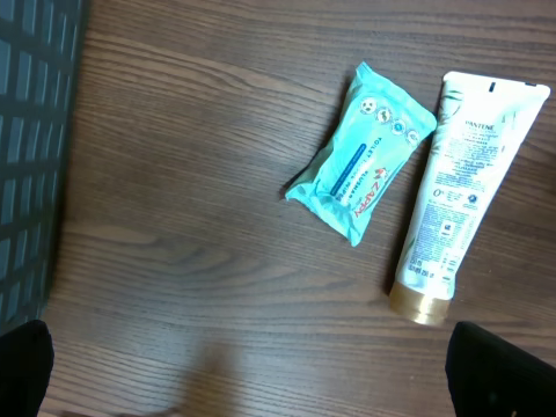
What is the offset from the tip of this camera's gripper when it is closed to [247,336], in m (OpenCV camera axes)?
(-0.021, 0.090, 0.268)

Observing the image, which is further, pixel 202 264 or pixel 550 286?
pixel 550 286

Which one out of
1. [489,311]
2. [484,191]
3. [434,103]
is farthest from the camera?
[489,311]

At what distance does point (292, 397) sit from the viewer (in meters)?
0.38

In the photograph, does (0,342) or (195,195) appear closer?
(0,342)

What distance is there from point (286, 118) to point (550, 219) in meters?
0.26

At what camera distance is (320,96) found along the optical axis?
1.097ft

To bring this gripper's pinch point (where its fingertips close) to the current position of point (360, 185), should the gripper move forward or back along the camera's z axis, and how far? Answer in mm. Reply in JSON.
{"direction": "forward", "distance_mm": 221}

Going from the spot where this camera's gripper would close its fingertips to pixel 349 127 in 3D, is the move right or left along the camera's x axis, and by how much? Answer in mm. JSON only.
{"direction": "right", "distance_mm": 67}

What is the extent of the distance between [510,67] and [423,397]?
32.2cm

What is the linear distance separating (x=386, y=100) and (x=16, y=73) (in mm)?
260

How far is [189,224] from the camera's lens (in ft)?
1.12

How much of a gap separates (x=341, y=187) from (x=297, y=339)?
0.16 m

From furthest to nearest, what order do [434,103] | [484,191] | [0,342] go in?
1. [434,103]
2. [484,191]
3. [0,342]

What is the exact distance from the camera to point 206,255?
34.7 centimetres

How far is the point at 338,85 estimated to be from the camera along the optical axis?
33.4 centimetres

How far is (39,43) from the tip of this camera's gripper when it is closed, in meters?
0.23

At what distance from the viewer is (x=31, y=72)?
212 mm

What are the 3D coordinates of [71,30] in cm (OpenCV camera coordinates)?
(-15.1, -13.0, 26.1)

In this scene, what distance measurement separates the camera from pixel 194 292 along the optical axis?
35.1cm

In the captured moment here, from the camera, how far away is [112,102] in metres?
0.32

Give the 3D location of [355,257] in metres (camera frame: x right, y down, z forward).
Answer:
(0.071, 0.046, 0.360)

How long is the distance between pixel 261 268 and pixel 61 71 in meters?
0.23

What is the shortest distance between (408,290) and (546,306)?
0.528 ft

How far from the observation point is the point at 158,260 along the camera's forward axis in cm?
34.3

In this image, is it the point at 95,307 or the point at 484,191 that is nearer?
the point at 484,191

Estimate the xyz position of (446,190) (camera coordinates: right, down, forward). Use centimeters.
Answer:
(14.0, -1.5, 32.9)
